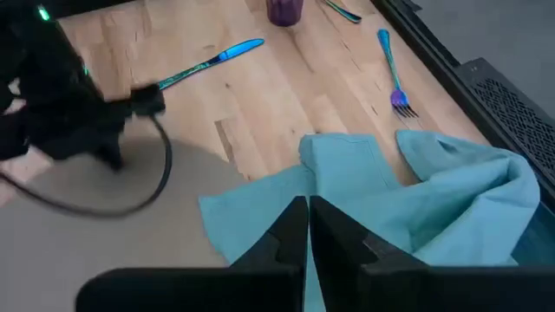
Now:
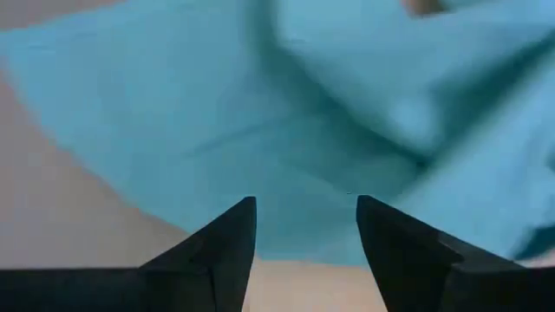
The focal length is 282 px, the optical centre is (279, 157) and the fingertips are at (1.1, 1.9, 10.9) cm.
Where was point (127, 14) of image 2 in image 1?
[253, 187]
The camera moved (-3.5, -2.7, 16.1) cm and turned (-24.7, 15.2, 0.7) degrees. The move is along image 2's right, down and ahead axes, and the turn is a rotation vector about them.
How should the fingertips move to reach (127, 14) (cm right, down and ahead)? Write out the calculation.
In image 1: (253, 187)
Lens distortion: small
With the camera's turn undone = (253, 187) rotated by (24.7, -15.2, -0.7) degrees = (169, 60)
Disparity in y = 60 − 14 = 46 px
Pixels from centre = 60 − 157 = -97 px
Depth = (focal length × move down − pixels from centre × move ahead) / disparity = (282 × (-2.7) − (-97) × 16.1) / 46 = (-761.4 − (-1561.7)) / 46 = 800.3 / 46 = 17.4 cm
Right of the camera ≈ -9.5 cm
Down from the camera ≈ -9.0 cm
From the fingertips = (right, down, depth) − fingertips = (-9.5, -9.0, 17.4) − (1.1, 1.9, 10.9) = (-10.6, -10.9, 6.5) cm
Between the fingers? no
